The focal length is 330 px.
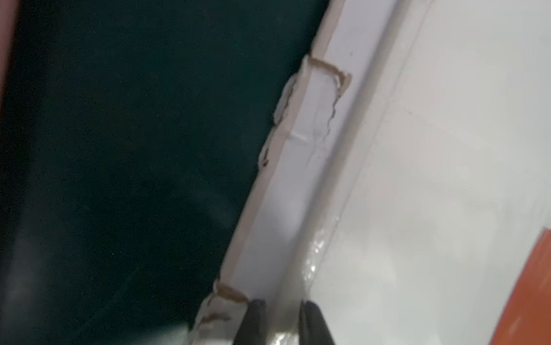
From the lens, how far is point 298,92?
8.5 centimetres

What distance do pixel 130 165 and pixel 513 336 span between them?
0.190m

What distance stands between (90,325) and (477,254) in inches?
5.31

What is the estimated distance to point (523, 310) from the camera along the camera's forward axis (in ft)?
0.527

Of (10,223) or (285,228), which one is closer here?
(10,223)

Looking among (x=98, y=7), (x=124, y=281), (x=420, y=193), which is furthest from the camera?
(x=420, y=193)

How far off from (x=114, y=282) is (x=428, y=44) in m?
0.103

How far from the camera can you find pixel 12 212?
0.070m

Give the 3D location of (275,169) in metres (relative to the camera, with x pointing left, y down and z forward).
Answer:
(0.000, -0.001, 0.089)

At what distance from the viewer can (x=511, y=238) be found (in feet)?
0.449

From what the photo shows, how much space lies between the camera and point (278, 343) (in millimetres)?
105

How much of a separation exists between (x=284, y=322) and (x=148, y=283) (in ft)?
0.138

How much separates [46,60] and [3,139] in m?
0.017

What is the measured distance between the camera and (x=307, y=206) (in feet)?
0.316

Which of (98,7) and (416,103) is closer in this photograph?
(98,7)

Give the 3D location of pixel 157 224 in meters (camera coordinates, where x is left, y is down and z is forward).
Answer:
(0.028, 0.011, 0.082)

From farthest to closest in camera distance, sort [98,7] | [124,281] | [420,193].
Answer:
[420,193] → [124,281] → [98,7]

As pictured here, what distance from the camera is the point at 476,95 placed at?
101 millimetres

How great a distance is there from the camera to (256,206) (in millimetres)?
90

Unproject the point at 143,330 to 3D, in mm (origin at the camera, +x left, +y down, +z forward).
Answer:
(34, 37, 89)

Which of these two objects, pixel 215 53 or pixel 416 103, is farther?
pixel 416 103

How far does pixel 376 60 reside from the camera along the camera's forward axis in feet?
0.295
